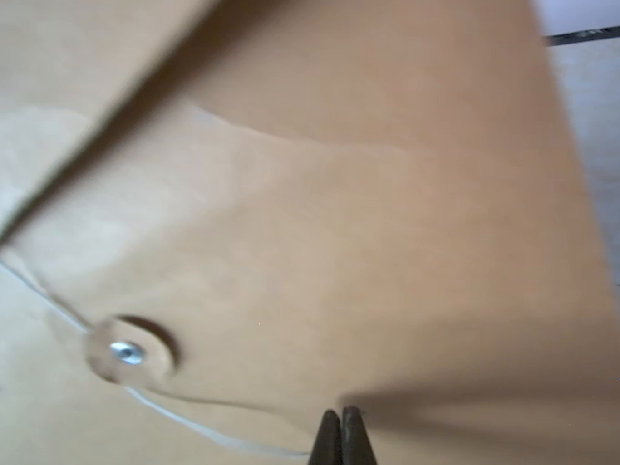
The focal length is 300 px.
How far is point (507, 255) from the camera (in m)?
0.070
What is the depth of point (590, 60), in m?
0.387
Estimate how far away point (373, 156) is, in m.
0.062
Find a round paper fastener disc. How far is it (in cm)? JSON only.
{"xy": [130, 357], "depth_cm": 9.8}
